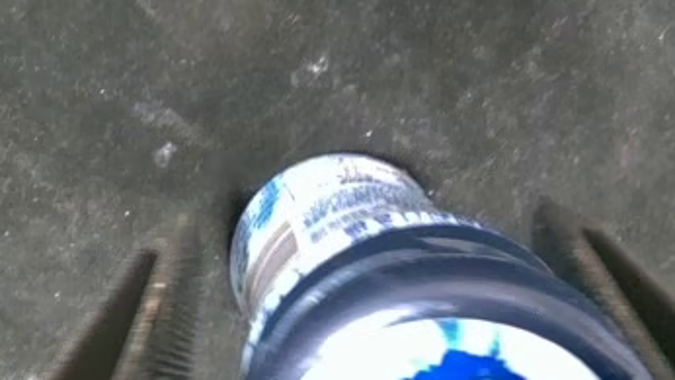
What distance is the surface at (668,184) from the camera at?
The depth is 16.6 centimeters.
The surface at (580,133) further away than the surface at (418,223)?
Yes
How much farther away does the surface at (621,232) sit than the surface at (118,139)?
That's about 3.2 centimeters.
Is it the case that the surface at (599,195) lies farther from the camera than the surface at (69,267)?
Yes
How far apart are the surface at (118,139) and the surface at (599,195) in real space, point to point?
About 11.7 centimeters.
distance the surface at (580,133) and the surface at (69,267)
About 12.4 centimeters.
